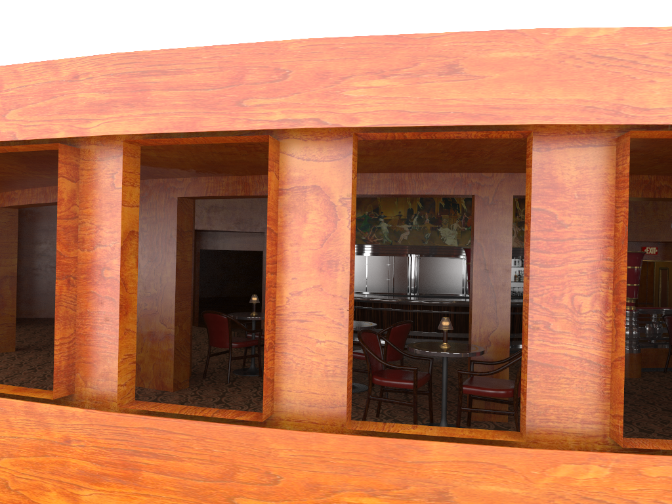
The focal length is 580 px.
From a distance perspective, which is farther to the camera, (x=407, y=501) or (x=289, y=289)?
(x=289, y=289)

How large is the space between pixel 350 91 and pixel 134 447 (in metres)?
2.12

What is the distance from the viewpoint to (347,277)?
2.99m

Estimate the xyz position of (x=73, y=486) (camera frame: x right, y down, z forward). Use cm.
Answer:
(-142, 123, 315)

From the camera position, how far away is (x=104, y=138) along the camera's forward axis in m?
3.36

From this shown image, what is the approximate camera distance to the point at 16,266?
837 cm

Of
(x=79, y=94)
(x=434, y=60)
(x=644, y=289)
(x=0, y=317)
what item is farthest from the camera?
(x=644, y=289)

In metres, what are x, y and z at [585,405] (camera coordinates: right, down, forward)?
(1.21, 0.70, 2.81)

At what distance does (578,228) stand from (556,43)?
33.9 inches

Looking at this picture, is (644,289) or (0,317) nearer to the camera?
(0,317)

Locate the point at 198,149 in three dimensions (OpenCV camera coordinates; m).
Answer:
(-1.05, -0.84, 4.43)

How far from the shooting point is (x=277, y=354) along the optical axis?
121 inches

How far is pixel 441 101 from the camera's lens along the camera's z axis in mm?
2697

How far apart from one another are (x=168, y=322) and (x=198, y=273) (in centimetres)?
883

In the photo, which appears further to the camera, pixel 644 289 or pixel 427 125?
pixel 644 289

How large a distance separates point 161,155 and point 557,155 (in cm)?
316

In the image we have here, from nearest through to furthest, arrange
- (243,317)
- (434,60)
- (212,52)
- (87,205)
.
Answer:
(434,60) < (212,52) < (87,205) < (243,317)

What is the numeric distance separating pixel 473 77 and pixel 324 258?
1.14 metres

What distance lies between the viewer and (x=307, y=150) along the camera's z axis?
304 centimetres

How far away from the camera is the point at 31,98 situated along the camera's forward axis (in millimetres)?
3256

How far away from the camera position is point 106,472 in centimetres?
308

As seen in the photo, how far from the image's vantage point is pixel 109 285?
334 cm

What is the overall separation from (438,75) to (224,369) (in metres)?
5.57
